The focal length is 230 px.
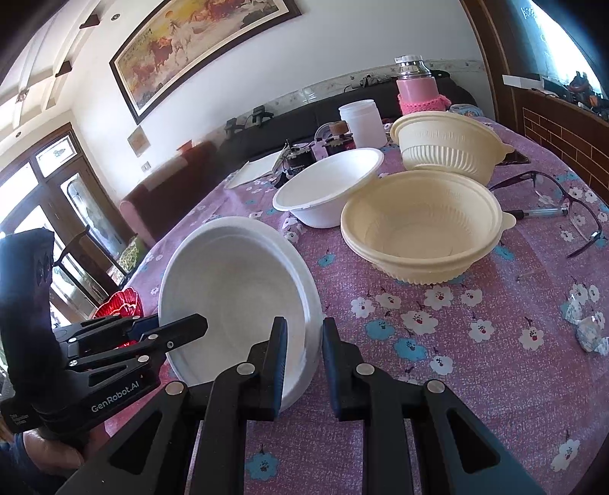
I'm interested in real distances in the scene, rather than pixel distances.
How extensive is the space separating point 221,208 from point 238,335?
1.379ft

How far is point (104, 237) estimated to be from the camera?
7.850ft

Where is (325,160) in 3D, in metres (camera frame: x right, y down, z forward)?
(0.037, -0.155, 0.330)

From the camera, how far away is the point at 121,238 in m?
2.659

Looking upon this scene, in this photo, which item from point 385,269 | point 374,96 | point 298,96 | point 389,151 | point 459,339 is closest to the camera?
point 459,339

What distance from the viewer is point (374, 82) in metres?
1.154

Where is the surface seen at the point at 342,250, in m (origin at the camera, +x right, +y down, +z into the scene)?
(0.044, -0.013, 0.242)

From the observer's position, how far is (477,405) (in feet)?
0.293

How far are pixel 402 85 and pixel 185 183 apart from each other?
1599 millimetres

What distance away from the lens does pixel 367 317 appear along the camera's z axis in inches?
6.89

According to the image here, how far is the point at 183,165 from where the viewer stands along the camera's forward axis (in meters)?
1.467

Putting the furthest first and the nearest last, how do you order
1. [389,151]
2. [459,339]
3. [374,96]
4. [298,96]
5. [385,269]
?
1. [298,96]
2. [374,96]
3. [389,151]
4. [385,269]
5. [459,339]

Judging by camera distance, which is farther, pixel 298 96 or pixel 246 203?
pixel 298 96

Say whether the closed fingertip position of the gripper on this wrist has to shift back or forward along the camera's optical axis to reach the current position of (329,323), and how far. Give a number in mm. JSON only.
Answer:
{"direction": "back", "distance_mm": 18}

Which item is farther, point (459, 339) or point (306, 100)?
point (306, 100)

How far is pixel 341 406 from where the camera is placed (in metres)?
0.064

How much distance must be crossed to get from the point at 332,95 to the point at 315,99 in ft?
0.425

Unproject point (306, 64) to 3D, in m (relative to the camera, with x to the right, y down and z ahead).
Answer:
(0.041, -1.403, 1.207)

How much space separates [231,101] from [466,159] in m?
1.936

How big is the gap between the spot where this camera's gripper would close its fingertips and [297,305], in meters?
0.024

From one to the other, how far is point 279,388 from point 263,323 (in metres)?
0.096

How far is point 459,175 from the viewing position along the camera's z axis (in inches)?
7.16

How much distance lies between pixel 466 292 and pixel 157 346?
0.731 feet

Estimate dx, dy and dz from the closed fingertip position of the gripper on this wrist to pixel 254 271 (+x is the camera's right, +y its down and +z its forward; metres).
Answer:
(-0.035, -0.030, 0.040)

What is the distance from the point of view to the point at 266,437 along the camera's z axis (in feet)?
0.419

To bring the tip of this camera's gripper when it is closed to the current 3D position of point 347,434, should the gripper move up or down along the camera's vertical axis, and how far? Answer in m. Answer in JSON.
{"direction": "down", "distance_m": 0.069}

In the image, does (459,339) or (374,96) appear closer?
(459,339)
